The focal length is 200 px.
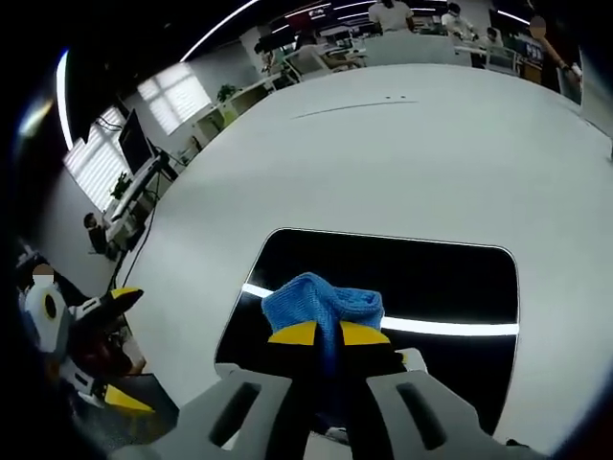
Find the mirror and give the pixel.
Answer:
(431,278)

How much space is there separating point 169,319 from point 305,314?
0.724 feet

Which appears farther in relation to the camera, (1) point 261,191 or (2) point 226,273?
(1) point 261,191

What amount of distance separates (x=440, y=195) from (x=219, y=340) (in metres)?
0.257

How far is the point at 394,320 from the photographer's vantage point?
0.396 feet

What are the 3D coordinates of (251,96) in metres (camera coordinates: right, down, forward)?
(-1.259, -2.576, 3.011)

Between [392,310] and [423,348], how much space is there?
0.036 meters

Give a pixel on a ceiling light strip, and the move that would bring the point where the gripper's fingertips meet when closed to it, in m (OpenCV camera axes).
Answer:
(450, 328), offset (0.076, 0.008, -0.027)

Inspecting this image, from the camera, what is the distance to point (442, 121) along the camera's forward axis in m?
0.253

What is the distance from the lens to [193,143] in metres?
3.525

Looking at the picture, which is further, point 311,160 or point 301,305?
point 311,160

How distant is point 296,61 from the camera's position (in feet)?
4.759

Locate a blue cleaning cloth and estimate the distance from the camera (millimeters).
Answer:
(321,302), 112 millimeters

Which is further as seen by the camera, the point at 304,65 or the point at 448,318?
the point at 304,65

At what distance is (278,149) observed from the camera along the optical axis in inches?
14.14

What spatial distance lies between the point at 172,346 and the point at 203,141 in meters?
4.659

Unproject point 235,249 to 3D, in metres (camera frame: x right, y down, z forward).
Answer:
(-0.100, 0.020, 0.228)

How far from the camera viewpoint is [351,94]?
17.78 inches

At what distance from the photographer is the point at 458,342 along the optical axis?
93 millimetres

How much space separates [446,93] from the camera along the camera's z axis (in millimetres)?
319
